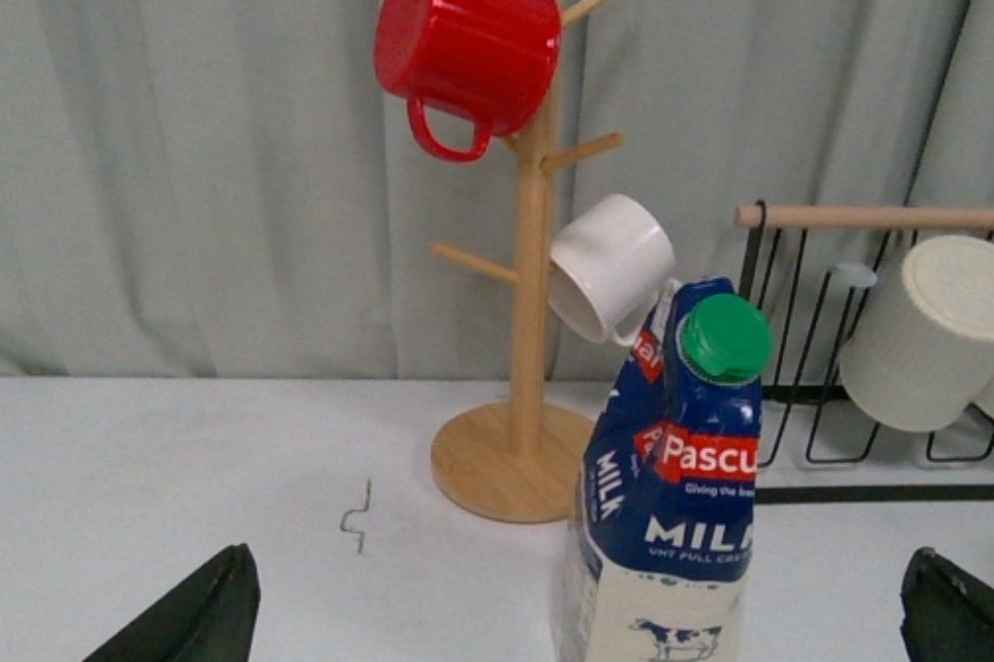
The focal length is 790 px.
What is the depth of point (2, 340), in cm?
61.8
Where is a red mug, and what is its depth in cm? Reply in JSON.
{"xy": [465, 38], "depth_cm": 35.4}
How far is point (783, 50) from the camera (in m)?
0.486
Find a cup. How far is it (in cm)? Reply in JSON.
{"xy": [615, 255], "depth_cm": 46.6}
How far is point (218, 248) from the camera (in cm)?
54.5
